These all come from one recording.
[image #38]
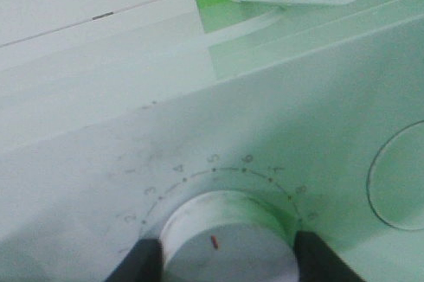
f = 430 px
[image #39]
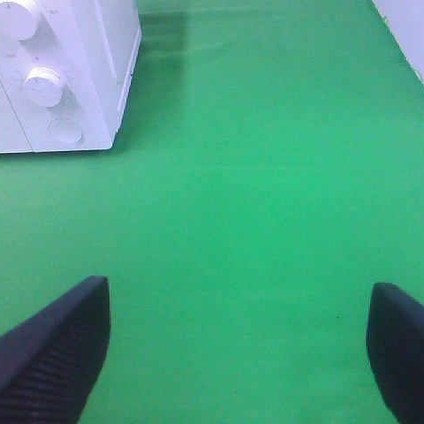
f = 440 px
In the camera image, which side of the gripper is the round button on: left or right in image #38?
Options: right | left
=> right
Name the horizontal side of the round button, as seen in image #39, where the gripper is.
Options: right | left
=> right
